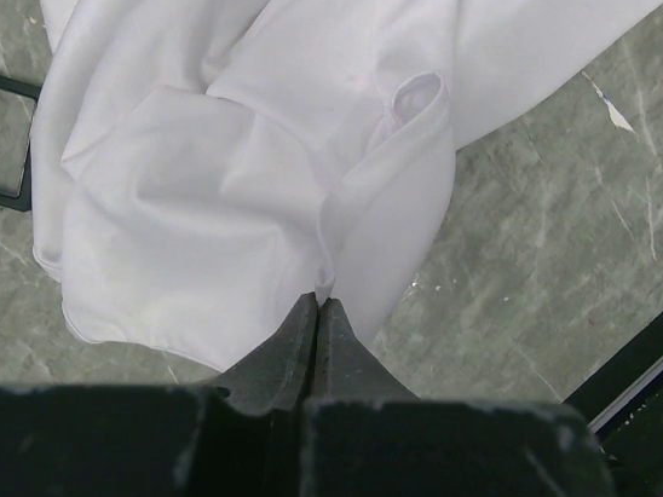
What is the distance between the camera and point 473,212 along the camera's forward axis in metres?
0.282

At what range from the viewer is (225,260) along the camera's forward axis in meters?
0.243

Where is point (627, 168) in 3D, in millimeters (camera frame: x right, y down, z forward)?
(179, -48, 280)

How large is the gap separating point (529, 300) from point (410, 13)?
18.1 cm

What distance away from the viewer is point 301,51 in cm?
24.1

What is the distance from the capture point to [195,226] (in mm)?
240

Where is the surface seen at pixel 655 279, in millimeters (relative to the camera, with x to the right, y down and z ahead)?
(205, 20, 292)

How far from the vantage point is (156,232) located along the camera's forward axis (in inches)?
9.48

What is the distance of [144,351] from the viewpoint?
293 mm

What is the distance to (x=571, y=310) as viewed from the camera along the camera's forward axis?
0.294 m

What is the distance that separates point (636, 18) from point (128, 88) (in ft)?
0.898

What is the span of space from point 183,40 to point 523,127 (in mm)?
193

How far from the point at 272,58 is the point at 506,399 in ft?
0.819

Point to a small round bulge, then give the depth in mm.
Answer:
[418,94], 233 mm

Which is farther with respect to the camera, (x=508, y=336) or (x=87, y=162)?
(x=508, y=336)

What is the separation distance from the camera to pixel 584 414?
1.015ft

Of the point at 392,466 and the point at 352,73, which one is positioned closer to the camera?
the point at 392,466

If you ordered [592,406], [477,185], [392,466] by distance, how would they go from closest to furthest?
1. [392,466]
2. [477,185]
3. [592,406]
